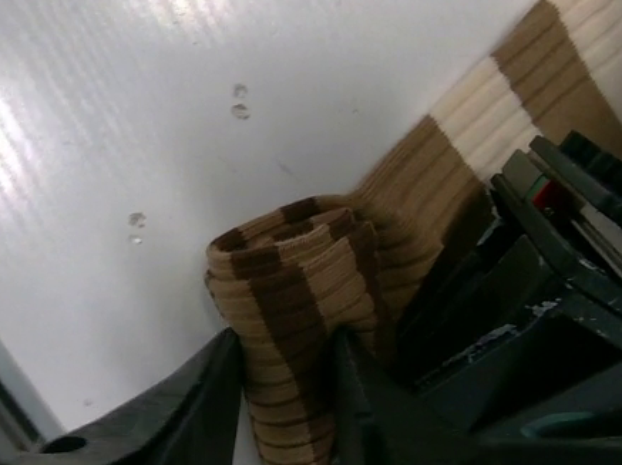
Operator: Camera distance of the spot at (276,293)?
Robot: 13.2 cm or so.
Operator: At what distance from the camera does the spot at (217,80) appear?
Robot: 14.7 cm.
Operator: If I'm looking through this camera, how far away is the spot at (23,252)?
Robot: Maybe 13.8 cm.
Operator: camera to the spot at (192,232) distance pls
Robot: Maybe 15.0 cm.
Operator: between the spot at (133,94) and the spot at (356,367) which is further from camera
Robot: The spot at (133,94), it's more distant.
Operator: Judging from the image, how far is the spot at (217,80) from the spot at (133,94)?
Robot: Around 2.1 cm, point to point.
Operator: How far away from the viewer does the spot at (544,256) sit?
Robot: 10.8 cm, roughly.
